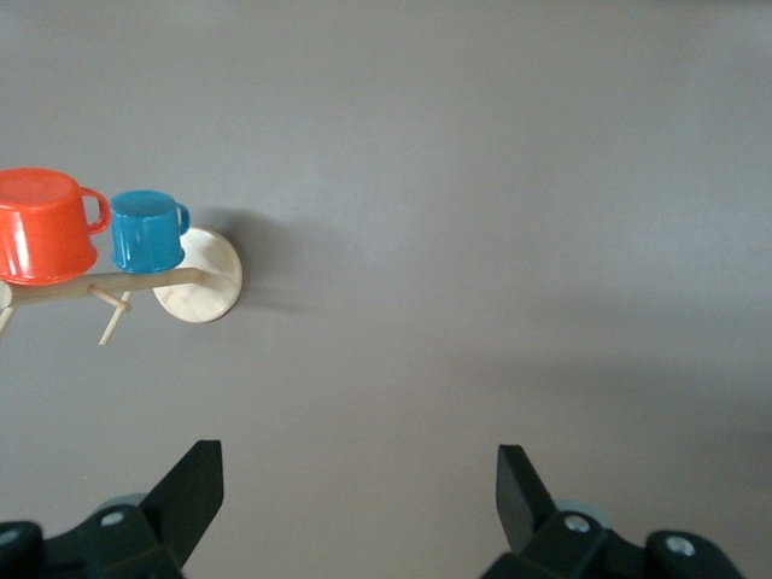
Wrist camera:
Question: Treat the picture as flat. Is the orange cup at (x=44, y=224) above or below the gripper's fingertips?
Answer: Above.

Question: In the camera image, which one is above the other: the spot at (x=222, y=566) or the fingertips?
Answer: The fingertips.

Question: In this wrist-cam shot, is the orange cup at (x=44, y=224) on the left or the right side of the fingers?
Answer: Left.

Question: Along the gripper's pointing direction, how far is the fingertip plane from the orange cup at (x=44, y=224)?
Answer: 19.0 cm forward.

